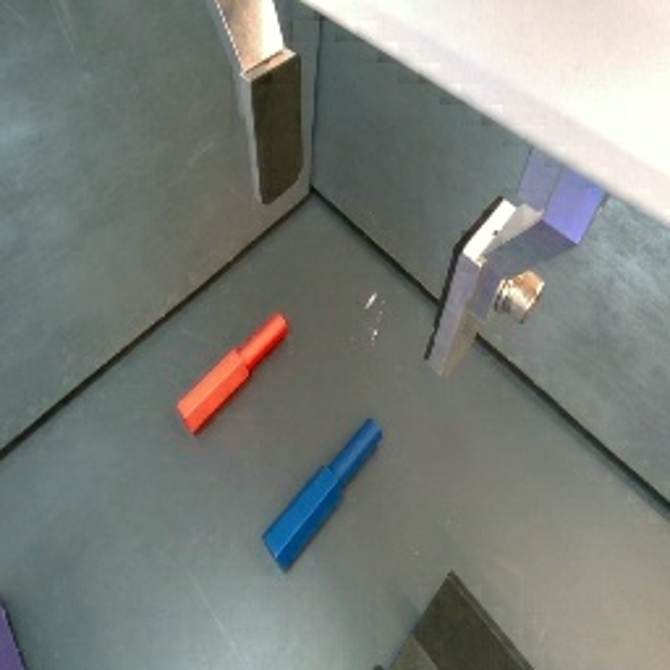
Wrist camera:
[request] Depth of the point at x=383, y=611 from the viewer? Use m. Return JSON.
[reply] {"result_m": 0.261}
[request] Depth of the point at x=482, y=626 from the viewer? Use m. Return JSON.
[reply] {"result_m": 0.225}
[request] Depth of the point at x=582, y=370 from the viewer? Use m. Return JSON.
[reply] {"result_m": 0.312}
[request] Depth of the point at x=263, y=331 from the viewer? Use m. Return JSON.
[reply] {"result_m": 0.340}
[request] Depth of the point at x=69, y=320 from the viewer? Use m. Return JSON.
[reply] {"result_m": 0.320}
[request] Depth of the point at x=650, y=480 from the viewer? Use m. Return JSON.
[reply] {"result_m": 0.290}
